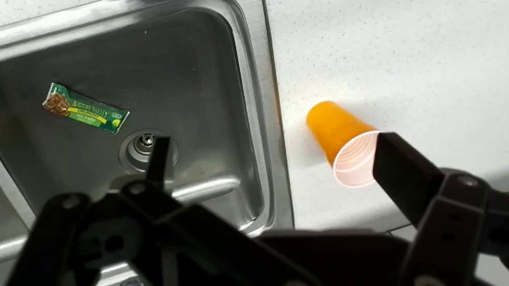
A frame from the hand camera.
Side to side, the width of the green packet is about 0.048 m.
Between the orange cup and the green packet, the one that comes first in depth is the orange cup.
Measured along its longest side, the green packet is about 0.134 m.
Along the camera's viewing axis, the sink is 0.554 m out.
